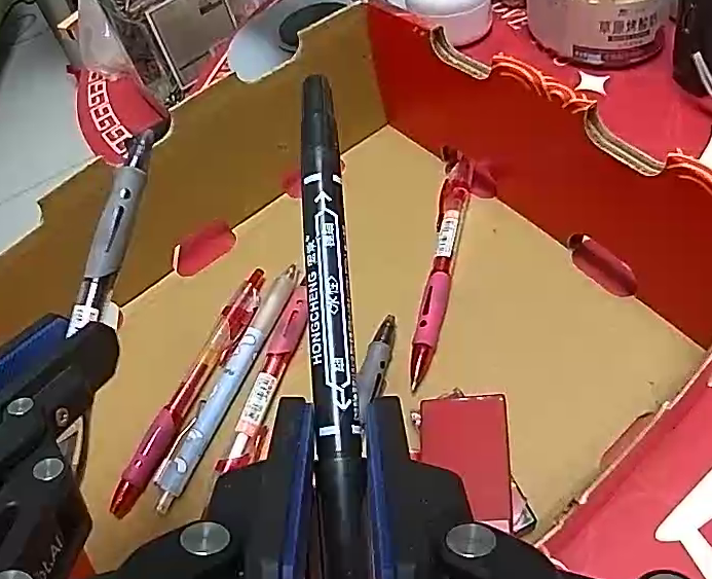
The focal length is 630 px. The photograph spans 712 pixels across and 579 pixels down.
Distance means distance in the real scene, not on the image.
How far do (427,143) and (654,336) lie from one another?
17.0 centimetres

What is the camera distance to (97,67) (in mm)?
658

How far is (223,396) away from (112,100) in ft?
1.580

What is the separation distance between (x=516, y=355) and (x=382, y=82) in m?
0.177

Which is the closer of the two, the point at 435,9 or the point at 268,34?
the point at 435,9

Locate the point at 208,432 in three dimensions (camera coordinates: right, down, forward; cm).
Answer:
(-6.7, 6.5, 27.8)

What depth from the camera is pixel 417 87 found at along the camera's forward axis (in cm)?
33.1

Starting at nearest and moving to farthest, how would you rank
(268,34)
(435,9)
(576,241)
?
1. (576,241)
2. (435,9)
3. (268,34)

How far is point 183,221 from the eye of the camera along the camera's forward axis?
1.101ft

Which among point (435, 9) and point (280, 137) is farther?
point (435, 9)

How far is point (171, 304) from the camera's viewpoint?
337mm

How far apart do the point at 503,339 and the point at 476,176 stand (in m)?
0.100

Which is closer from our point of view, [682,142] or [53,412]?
[53,412]

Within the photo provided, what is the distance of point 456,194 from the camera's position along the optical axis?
33.1cm

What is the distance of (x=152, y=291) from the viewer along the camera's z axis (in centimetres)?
34.5

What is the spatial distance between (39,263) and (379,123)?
0.708 feet

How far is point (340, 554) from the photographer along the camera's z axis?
4.01 inches

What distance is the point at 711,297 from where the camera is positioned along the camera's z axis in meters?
0.236

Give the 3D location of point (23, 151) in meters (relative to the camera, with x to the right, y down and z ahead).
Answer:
(-0.760, -0.307, 1.282)

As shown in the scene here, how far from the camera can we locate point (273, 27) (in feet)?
1.611

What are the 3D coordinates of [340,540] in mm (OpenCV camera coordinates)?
(-2, 43, 103)

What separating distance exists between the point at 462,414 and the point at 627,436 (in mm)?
72

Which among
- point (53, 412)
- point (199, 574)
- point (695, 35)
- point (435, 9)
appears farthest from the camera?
point (435, 9)
